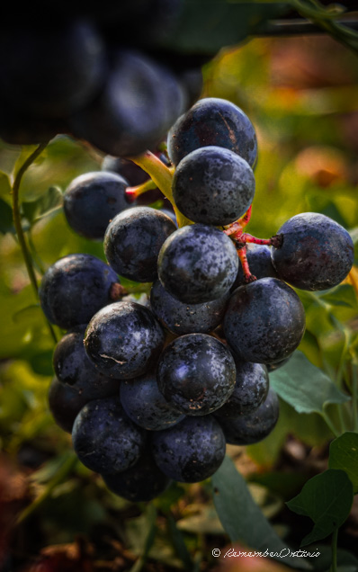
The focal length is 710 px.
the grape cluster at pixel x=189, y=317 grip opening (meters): 0.052
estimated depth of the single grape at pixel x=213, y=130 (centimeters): 14.0
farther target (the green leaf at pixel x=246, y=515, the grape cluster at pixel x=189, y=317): green leaf
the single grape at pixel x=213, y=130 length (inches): 0.7
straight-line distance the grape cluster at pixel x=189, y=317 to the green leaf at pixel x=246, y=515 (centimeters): 6.8
